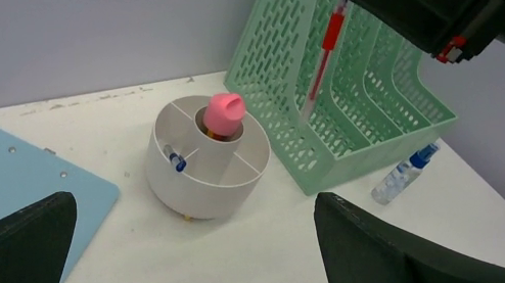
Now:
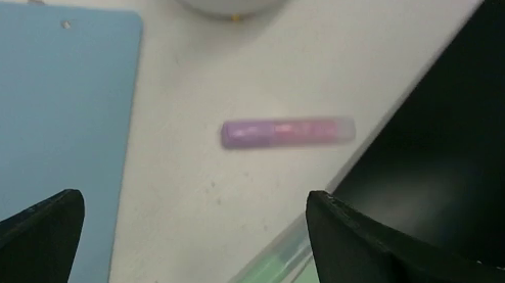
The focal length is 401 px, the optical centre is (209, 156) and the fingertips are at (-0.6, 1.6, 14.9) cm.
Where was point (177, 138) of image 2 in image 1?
out of view
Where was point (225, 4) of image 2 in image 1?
[181, 204]
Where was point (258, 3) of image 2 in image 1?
[205, 213]
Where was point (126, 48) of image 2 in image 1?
[99, 208]
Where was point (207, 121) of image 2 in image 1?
out of view
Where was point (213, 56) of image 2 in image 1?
[160, 238]
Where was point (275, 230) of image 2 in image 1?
out of view
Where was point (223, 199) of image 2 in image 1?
out of view
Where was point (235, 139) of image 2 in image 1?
out of view
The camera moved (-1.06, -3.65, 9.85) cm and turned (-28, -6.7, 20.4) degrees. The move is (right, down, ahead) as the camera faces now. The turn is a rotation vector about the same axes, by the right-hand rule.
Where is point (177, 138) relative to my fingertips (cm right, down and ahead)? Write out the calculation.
Match in image 1: out of view, so can't triangulate
Estimated depth ≈ 36.0 cm
Right of the camera = (x - centre x) * depth / focal length = (177 - 209) * 36.0 / 401 = -2.9 cm
Down from the camera = (y - centre y) * depth / focal length = (138 - 156) * 36.0 / 401 = -1.6 cm
From the fingertips = (right, down, depth) - fingertips = (-2.9, -1.6, 36.0) - (-0.6, 1.6, 14.9) = (-2.3, -3.2, 21.1) cm
If I closed now, would that point be between the fingertips? no
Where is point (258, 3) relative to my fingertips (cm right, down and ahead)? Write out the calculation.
Match in image 1: (205, 213)
Lens distortion: small
With the camera's turn undone = (205, 213) rotated by (28, 6.7, -20.4) degrees = (238, 3)
Parallax in x = 238 - 258 = -20 px
Pixels from centre = 238 - 209 = 29 px
Depth = (focal length * move right - pixels from centre * move ahead) / parallax = (401 * (-1.06) - 29 * 9.85) / (-20) = (-425.06 - 285.65) / (-20) = -710.71 / (-20) = 35.5 cm
Right of the camera = (x - centre x) * depth / focal length = (258 - 209) * 35.5 / 401 = 4.3 cm
Down from the camera = (y - centre y) * depth / focal length = (3 - 156) * 35.5 / 401 = -13.5 cm
From the fingertips = (right, down, depth) - fingertips = (4.3, -13.5, 35.5) - (-0.6, 1.6, 14.9) = (4.9, -15.1, 20.6) cm
If I closed now, would that point be between the fingertips? no
